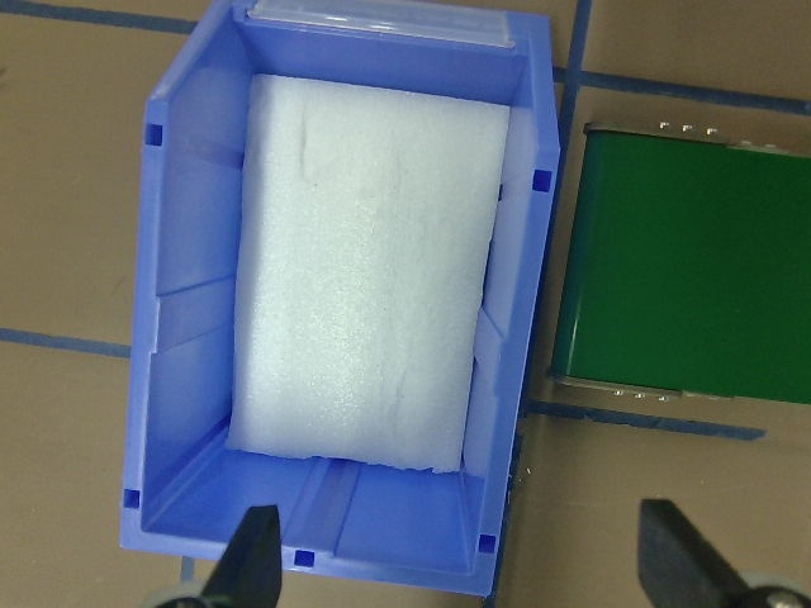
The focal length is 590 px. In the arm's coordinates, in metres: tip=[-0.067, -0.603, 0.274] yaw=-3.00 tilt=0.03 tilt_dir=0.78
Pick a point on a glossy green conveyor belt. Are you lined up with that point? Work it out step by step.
Glossy green conveyor belt: pixel (688, 288)
Spot straight below the gripper: (436, 342)
Gap right in the picture ≈ 0.155 m
Gap up in the picture ≈ 0.041 m
Picture right, in the arm's axes = (cos(yaw), sin(yaw)) = (cos(-3.00), sin(-3.00)) = (-0.990, -0.141)
Picture up, in the arm's axes = (-sin(yaw), cos(yaw)) = (0.141, -0.990)
Move = gap right × picture right + gap up × picture up = 0.155 × (-0.990, -0.141) + 0.041 × (0.141, -0.990) = (-0.148, -0.062) m
Goal = tip + move = (-0.067, -0.603) + (-0.148, -0.062) = (-0.215, -0.665) m
Distance to move = √((-0.148)² + (-0.062)²) = 0.160 m
Lined up (within 0.02 m)? 0.160 ≥ 0.02, so no
